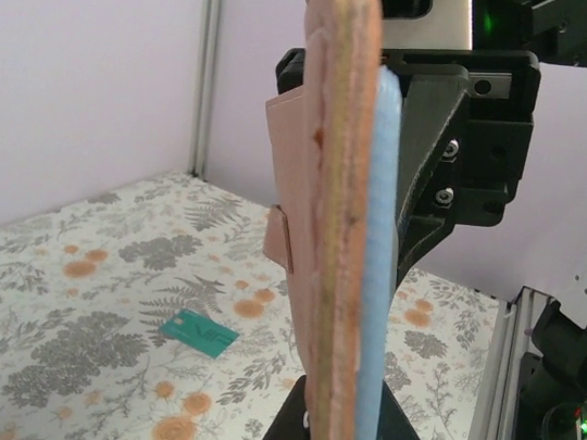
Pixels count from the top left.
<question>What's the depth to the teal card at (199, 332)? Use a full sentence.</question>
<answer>In this image, the depth of the teal card at (199, 332) is roughly 59.0 cm.</answer>
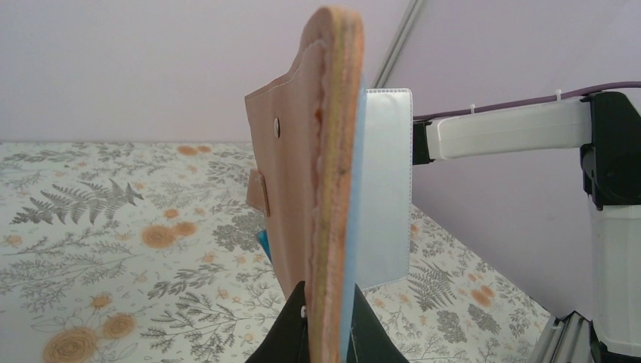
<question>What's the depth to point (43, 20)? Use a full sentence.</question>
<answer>In this image, the depth of point (43, 20) is roughly 45.6 cm.</answer>
